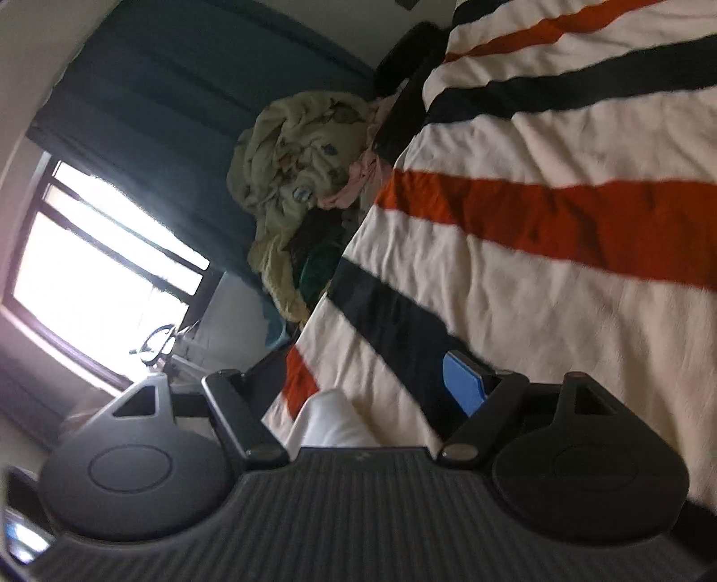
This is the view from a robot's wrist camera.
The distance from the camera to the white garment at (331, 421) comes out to 1.3 feet.
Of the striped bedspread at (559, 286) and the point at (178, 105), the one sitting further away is the point at (178, 105).
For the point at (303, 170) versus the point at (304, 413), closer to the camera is the point at (304, 413).
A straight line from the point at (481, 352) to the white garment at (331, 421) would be 0.7 feet long.
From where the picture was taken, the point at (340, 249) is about 4.7 feet away.
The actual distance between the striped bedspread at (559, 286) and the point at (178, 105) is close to 6.9 feet.
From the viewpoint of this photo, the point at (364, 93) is 6.0 feet away.
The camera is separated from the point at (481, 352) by 1.0 feet.
